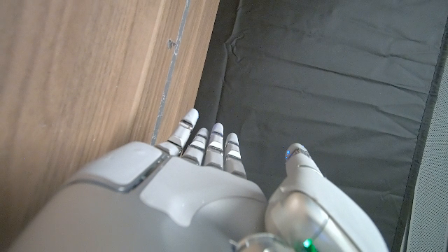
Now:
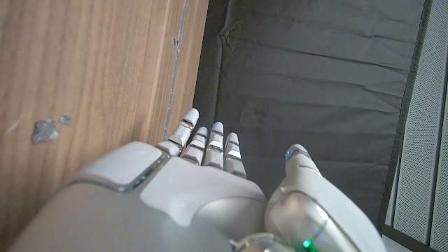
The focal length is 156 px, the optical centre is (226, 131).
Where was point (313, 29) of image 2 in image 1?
[324, 43]
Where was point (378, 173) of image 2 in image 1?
[391, 204]
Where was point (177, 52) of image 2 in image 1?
[174, 56]
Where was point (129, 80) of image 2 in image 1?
[96, 80]
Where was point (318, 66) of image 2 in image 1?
[328, 83]
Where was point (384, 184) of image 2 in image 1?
[398, 217]
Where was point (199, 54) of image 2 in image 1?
[203, 61]
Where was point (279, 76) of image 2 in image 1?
[286, 90]
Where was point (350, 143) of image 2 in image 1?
[360, 168]
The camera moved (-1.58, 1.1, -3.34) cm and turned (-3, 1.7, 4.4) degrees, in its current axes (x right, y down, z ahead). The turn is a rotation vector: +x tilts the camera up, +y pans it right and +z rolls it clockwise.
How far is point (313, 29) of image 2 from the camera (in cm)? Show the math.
In image 1: (324, 43)
Lens distortion: small, but non-square pixels can throw off triangulation
Depth by eye: about 57.5 cm
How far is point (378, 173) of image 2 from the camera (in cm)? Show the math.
In image 1: (391, 204)
Lens distortion: small, but non-square pixels can throw off triangulation
Depth by eye: about 62.3 cm
